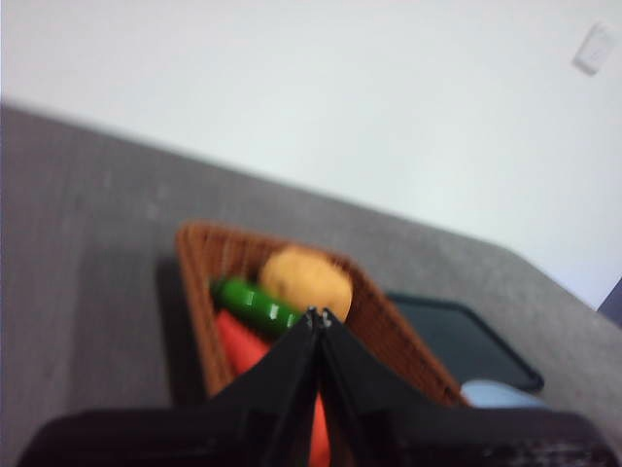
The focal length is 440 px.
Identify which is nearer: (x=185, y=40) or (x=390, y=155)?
(x=185, y=40)

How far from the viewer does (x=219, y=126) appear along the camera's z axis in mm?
776

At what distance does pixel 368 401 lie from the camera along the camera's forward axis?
80 mm

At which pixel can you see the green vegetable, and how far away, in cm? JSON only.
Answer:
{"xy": [255, 304], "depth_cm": 35.8}

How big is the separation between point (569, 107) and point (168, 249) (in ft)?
3.274

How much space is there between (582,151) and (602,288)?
23.34 inches

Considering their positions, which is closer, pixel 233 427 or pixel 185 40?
pixel 233 427

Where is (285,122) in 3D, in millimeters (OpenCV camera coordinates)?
(-61, -208, 817)

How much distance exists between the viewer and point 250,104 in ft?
2.549

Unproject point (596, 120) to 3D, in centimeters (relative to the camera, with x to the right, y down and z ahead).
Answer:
(68.4, -28.1, 109.2)

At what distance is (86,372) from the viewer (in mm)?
282

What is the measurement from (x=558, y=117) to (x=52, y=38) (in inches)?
40.59

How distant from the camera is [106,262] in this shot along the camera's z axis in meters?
0.392

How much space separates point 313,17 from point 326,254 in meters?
0.482

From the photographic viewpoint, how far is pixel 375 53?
817 mm

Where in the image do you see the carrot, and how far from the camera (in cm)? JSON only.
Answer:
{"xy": [236, 342], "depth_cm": 31.5}

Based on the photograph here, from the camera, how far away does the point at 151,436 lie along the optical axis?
53 millimetres

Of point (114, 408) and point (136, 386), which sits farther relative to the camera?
point (136, 386)

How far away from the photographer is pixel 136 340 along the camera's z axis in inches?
12.79
